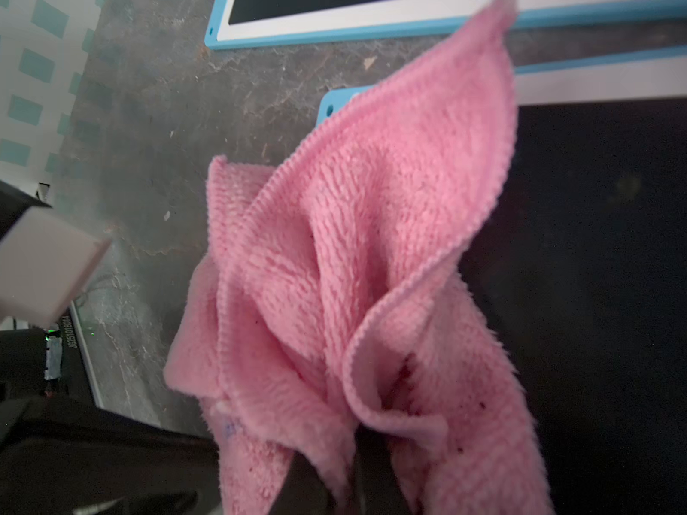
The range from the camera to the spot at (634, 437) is 6.7 centimeters.
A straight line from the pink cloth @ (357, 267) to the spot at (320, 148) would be 3.0 centimeters long.
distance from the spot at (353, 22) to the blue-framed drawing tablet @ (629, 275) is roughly 13.1 centimeters
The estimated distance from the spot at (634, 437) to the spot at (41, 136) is 63.6 centimeters.
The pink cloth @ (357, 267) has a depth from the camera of 7.3 centimeters.
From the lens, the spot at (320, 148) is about 7.5 centimeters away.
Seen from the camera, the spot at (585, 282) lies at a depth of 7.4 centimeters.
